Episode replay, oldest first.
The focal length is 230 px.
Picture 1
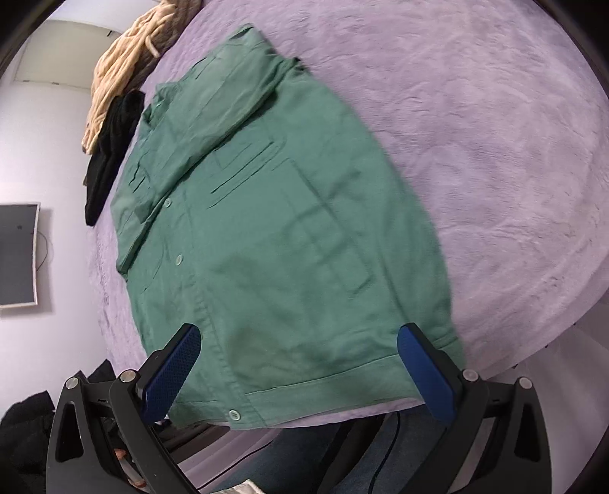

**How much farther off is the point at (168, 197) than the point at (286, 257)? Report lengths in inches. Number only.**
5.4

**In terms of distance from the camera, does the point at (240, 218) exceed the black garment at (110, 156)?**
no

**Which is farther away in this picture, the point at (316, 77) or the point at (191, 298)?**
point at (191, 298)

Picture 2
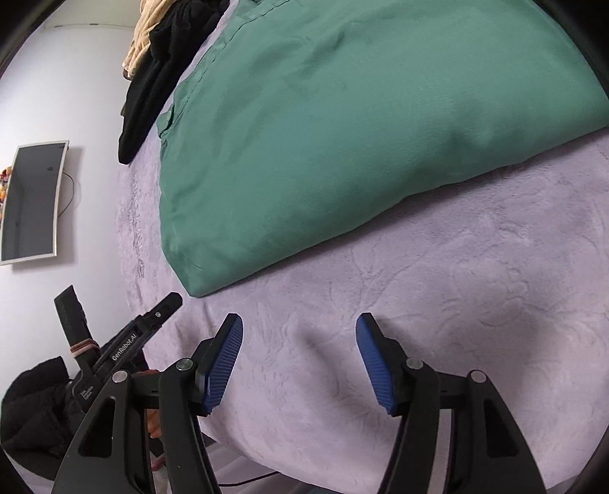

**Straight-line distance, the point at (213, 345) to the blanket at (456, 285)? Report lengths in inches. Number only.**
4.5

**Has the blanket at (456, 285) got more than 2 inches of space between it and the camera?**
yes

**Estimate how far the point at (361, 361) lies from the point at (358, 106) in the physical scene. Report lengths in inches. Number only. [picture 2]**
5.5

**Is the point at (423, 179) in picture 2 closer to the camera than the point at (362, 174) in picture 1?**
yes

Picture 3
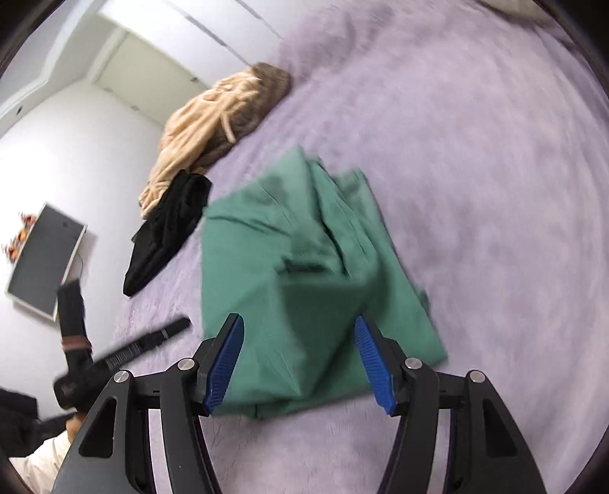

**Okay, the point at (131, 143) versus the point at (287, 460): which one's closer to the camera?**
point at (287, 460)

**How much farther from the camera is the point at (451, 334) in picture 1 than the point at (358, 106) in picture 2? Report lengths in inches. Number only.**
1.5

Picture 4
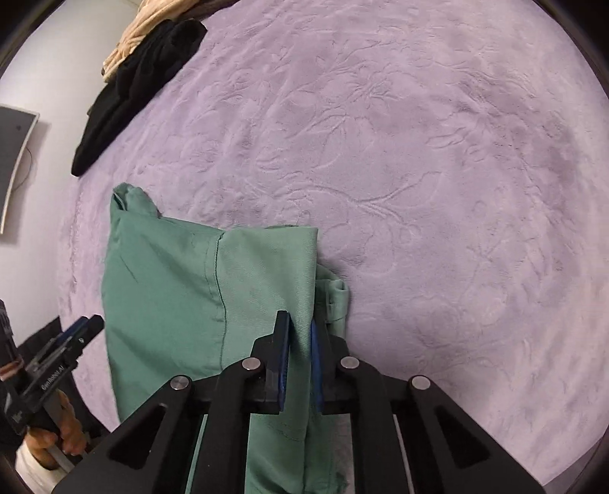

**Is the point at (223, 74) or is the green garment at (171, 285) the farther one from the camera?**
point at (223, 74)

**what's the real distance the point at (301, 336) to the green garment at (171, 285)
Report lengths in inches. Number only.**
4.2

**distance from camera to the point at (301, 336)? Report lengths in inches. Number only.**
4.4

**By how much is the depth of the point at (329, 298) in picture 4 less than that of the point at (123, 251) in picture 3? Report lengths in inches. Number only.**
50.6

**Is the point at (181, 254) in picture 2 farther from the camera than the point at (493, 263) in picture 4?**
yes

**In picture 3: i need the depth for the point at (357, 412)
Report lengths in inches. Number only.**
6.7

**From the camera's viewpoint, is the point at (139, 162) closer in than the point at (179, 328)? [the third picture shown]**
no

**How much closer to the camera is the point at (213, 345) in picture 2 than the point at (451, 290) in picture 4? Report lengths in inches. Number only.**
1.3

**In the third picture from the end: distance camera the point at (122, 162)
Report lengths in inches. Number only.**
17.5

